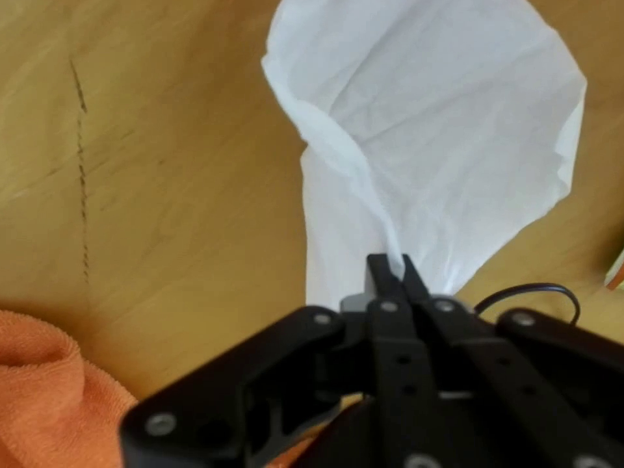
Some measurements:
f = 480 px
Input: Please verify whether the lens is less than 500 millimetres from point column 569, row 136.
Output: yes
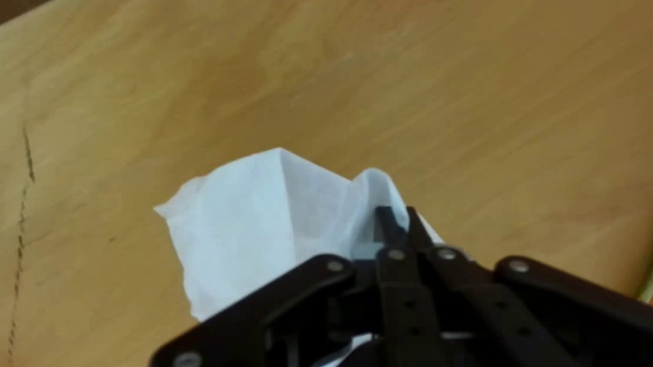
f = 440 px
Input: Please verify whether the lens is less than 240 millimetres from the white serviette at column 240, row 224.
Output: yes
